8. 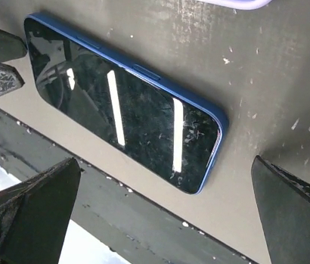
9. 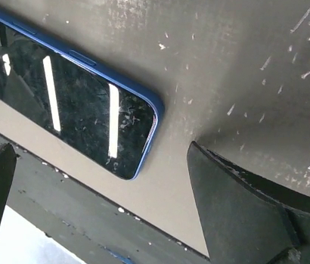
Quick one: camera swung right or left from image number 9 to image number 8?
left

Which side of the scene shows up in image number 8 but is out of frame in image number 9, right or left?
left

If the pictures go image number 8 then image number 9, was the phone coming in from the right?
yes

